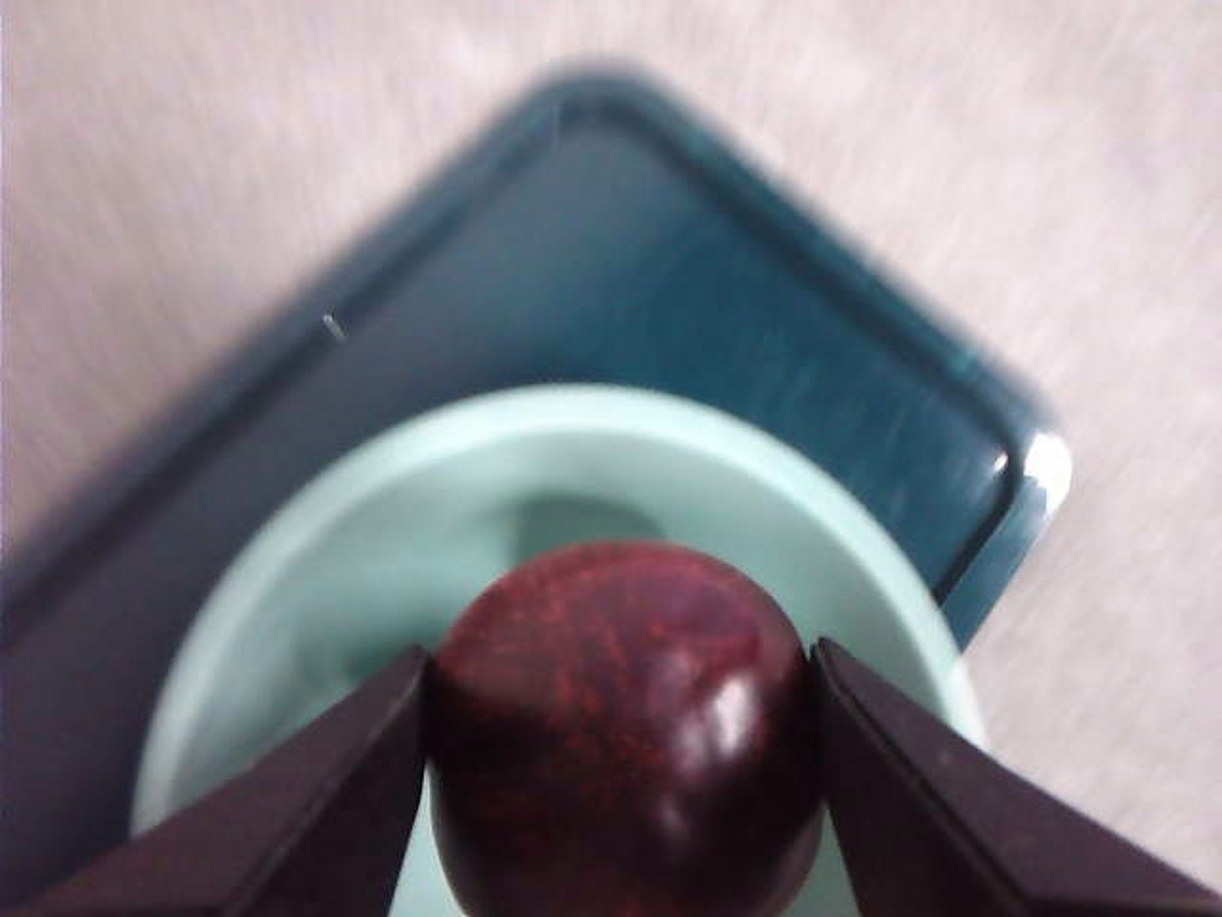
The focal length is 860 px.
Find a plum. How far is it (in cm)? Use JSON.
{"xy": [625, 746], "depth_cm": 9.4}
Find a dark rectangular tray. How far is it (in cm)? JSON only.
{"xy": [600, 243], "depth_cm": 21.5}
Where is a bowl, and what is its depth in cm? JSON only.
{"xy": [367, 564], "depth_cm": 15.1}
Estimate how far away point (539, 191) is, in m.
0.217
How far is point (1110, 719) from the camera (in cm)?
20.2
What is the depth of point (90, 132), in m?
0.207
